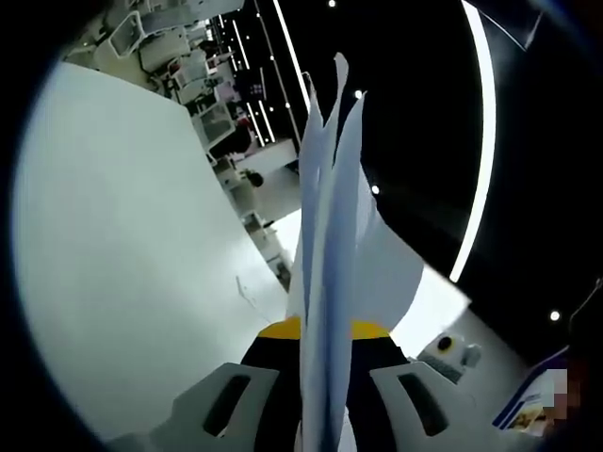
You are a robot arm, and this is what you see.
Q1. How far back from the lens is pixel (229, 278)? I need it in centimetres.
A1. 35.6

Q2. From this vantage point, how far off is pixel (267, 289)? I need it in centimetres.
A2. 67.6

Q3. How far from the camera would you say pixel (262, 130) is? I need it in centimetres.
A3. 634.0

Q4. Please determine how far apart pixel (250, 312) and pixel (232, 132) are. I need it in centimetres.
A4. 176.5

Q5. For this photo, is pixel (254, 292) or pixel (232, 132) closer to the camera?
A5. pixel (254, 292)

